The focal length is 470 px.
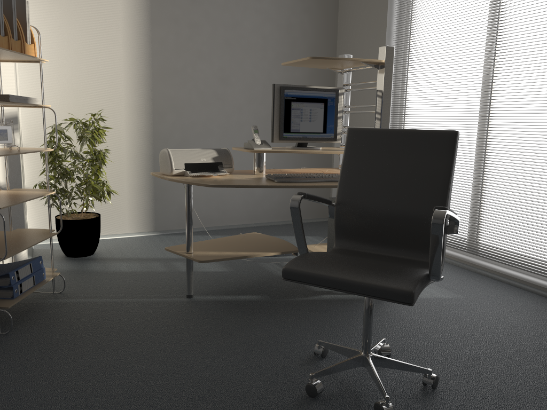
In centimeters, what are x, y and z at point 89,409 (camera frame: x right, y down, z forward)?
(-68, 76, 175)

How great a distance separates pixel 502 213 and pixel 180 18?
124 inches

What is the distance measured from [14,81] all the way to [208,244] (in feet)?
5.39

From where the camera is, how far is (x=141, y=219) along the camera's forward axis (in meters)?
4.39

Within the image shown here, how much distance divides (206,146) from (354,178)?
8.78ft

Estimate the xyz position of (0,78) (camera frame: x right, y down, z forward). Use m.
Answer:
(-1.56, -0.72, 2.70)

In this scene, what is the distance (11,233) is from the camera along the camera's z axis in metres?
2.78

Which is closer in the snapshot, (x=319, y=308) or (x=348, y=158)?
(x=348, y=158)

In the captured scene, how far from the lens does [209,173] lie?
295cm

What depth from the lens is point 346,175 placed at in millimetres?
2136

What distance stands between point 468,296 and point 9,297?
8.77 feet

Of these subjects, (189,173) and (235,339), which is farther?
(189,173)

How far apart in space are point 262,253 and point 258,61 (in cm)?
247

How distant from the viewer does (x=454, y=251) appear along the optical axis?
3898 millimetres

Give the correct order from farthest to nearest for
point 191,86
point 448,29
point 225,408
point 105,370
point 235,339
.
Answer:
point 191,86 > point 448,29 > point 235,339 > point 105,370 > point 225,408

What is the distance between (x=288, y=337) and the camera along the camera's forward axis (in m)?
2.37

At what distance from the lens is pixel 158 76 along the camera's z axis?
14.0ft

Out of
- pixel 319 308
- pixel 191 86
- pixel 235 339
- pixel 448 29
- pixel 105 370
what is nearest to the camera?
pixel 105 370

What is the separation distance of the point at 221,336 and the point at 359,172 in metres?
1.06

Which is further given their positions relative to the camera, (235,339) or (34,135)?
(34,135)

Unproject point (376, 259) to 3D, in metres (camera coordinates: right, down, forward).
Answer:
(0.44, 0.23, 2.02)

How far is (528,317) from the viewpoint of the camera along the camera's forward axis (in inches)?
106

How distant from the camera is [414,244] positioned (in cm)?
200
